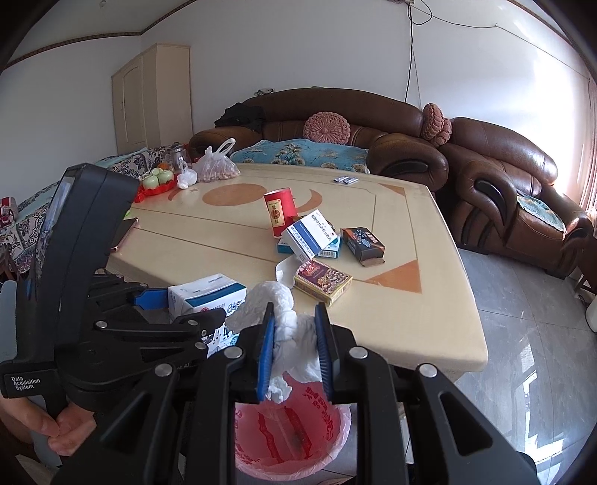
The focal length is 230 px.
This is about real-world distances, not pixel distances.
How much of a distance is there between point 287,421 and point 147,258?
1.871 ft

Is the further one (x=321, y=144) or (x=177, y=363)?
(x=321, y=144)

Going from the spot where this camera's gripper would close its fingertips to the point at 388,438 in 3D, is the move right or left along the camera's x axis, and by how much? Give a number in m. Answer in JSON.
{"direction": "right", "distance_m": 0.022}

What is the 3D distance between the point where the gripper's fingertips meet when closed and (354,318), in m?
0.200

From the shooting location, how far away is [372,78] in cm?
152.9

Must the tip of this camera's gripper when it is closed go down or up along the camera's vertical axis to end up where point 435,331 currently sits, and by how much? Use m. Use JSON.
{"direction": "down", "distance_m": 0.078}

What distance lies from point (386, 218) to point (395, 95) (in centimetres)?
178.0

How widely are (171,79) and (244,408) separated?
314.5cm

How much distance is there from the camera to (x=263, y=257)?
16.51 inches

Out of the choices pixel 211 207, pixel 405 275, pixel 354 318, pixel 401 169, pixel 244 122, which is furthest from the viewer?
pixel 244 122

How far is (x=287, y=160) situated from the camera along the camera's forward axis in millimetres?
1368

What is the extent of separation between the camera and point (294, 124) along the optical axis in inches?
69.43

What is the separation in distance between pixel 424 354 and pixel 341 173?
30.63 inches

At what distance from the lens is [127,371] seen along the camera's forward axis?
0.218 feet

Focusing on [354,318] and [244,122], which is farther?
[244,122]

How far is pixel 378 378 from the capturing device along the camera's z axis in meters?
0.061

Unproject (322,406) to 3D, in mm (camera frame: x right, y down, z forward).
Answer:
(61, 354, 437)

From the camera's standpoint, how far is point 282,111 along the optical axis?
177.0 centimetres

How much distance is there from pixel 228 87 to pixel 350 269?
263.8 centimetres

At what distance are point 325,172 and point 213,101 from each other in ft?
7.433

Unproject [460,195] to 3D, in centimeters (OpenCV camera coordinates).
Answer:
(98.6, -33.7, 107.6)

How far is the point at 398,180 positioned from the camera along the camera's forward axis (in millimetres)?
831

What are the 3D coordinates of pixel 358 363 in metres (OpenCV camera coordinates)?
(0.021, 0.038, 0.070)

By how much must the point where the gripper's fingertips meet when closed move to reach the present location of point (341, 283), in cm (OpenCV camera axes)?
(6.6, 0.9, 20.1)

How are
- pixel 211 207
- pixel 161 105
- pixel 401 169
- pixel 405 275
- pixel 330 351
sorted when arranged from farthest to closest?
pixel 161 105, pixel 401 169, pixel 211 207, pixel 405 275, pixel 330 351

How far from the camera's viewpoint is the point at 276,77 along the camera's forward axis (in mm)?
1810

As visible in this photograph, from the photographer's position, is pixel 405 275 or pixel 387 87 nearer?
pixel 405 275
